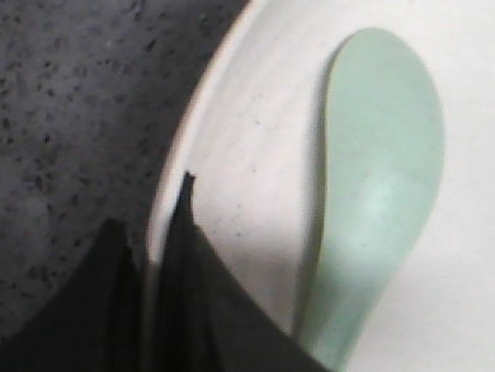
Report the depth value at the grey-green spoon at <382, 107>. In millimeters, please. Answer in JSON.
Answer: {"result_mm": 173}
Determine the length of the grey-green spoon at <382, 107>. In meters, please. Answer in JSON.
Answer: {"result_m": 0.081}
